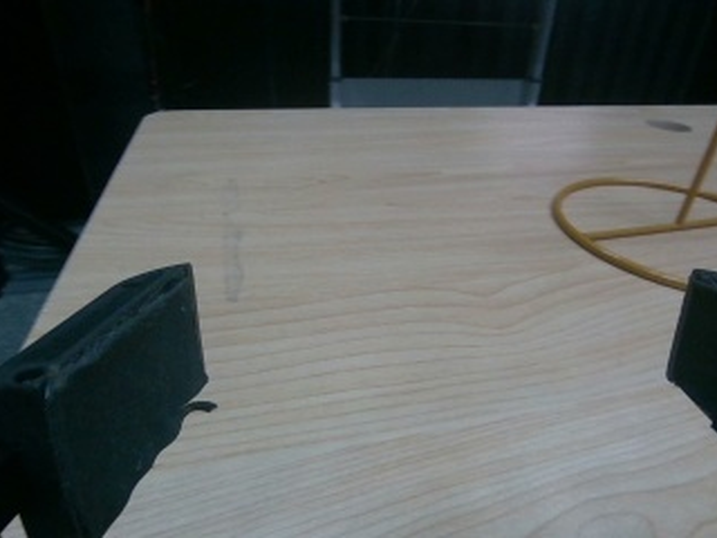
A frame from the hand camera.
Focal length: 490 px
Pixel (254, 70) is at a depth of 169.8 cm.
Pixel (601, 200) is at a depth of 34.3 cm.
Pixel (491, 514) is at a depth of 14.2 cm.
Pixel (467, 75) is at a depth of 184.3 cm.
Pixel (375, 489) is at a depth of 15.0 cm.
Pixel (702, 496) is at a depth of 14.6 cm.
